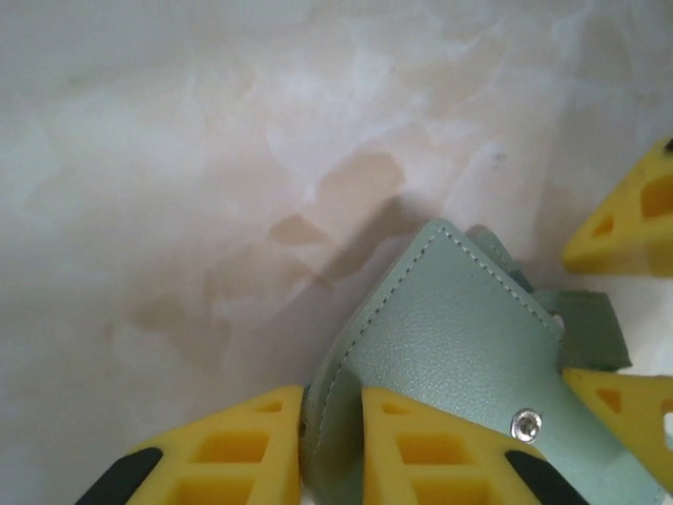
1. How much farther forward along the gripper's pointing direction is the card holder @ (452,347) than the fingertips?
0.9 centimetres
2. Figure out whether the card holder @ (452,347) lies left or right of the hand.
right
